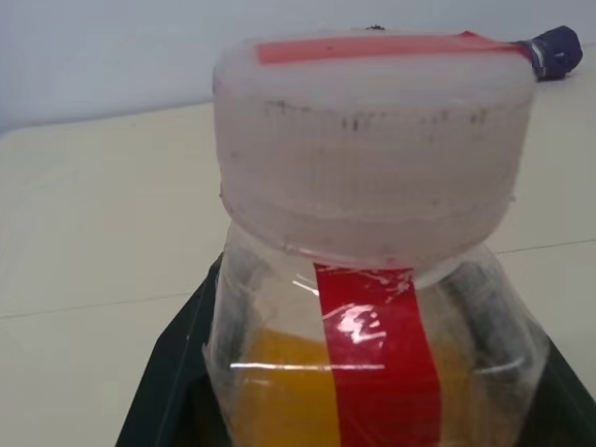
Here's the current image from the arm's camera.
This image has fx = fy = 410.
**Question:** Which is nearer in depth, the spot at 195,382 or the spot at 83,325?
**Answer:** spot at 195,382

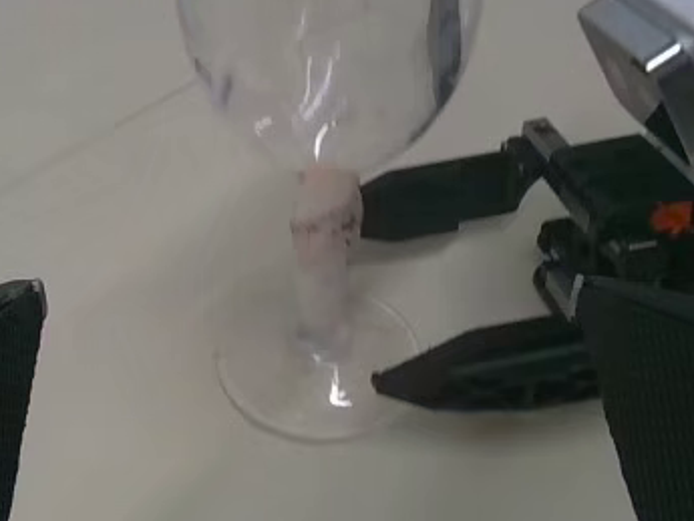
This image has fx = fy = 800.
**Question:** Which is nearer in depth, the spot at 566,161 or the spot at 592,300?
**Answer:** spot at 592,300

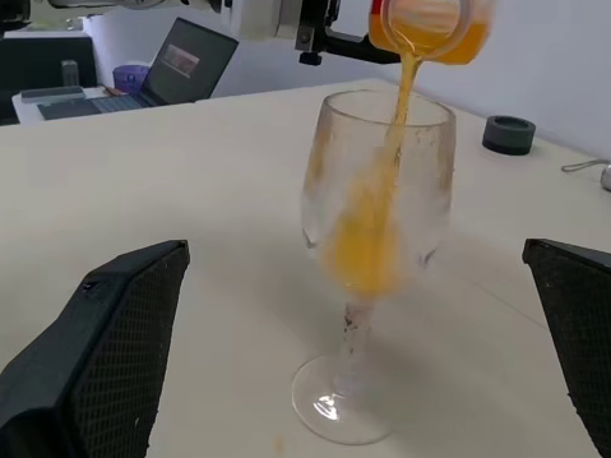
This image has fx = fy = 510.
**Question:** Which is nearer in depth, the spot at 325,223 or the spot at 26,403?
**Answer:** spot at 26,403

